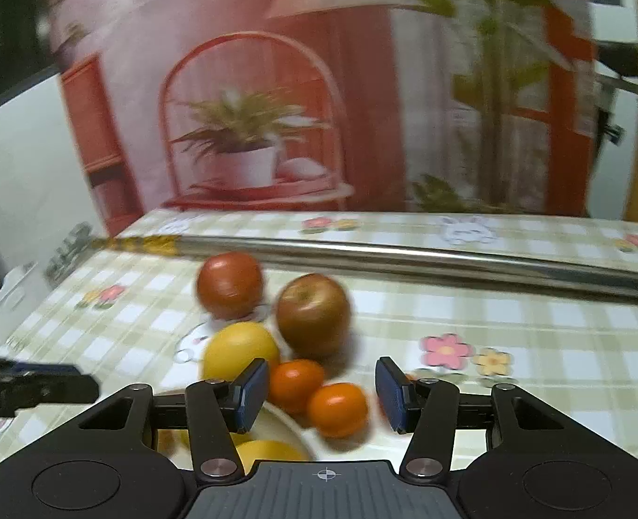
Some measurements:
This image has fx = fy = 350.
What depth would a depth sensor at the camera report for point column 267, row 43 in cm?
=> In this image, the depth of point column 267, row 43 is roughly 58.8 cm.
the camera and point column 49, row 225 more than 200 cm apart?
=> no
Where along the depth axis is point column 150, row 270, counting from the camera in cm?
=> Point column 150, row 270 has a depth from the camera of 46.7 cm.
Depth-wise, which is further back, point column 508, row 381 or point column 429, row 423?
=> Checking point column 508, row 381 against point column 429, row 423, the farther from the camera turns out to be point column 508, row 381.
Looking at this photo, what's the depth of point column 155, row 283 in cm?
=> Along the camera's viewing axis, point column 155, row 283 is 43.3 cm out.
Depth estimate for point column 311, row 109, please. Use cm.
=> Along the camera's viewing axis, point column 311, row 109 is 64.9 cm out.
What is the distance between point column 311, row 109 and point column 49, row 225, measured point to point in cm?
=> Going straight from point column 311, row 109 to point column 49, row 225 covers 118.6 cm.
